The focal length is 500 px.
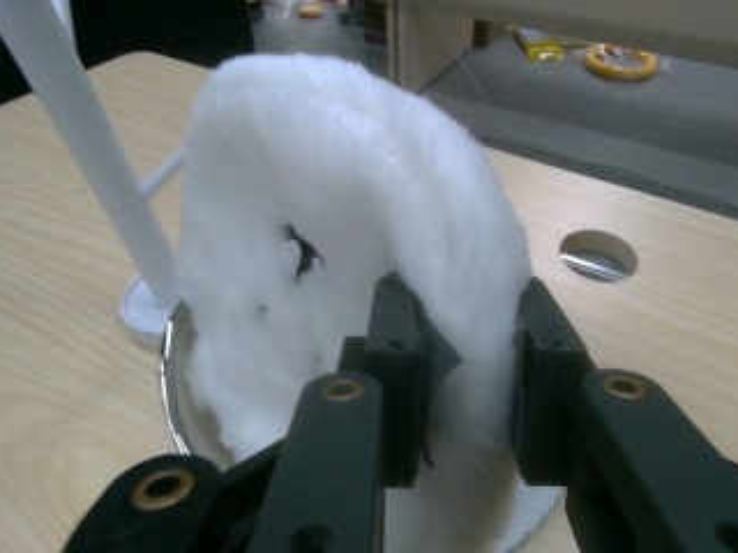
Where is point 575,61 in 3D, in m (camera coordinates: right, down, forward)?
(0.841, -0.878, 1.971)

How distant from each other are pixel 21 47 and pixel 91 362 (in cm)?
16.2

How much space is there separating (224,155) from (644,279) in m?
0.275

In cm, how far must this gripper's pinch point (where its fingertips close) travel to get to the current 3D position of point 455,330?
2.5

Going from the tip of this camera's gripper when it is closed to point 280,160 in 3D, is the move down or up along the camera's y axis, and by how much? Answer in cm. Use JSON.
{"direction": "up", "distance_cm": 3.1}

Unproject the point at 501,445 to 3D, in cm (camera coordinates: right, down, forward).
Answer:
(2.4, 3.0, 8.8)

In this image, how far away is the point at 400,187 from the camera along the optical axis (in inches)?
3.56

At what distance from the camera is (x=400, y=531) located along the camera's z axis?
0.101 metres

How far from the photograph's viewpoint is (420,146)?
0.093 meters

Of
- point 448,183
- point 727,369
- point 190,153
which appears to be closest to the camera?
point 448,183

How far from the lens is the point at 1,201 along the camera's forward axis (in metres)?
0.395

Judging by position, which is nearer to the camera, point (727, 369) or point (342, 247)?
point (342, 247)

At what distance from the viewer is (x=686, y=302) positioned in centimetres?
28.6

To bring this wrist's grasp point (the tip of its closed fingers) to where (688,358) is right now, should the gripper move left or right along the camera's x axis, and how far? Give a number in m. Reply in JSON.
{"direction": "right", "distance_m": 0.157}

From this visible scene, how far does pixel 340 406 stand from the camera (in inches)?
2.57

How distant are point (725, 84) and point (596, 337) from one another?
2.103 metres

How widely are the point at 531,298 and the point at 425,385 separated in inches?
1.02

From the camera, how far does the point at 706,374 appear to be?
0.252m

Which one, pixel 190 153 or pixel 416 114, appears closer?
pixel 416 114

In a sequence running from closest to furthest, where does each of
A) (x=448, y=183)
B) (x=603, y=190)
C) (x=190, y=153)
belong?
(x=448, y=183) < (x=190, y=153) < (x=603, y=190)

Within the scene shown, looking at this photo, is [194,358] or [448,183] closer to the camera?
[448,183]

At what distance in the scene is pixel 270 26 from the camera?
2.293 metres

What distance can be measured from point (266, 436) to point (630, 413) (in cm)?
12.0

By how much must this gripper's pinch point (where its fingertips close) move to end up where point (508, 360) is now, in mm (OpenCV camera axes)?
(7, 8, -25)

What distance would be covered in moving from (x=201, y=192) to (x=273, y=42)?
7.452 ft

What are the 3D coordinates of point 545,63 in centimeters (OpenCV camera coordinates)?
(71.4, -86.3, 196.9)

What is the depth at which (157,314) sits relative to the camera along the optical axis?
287 mm
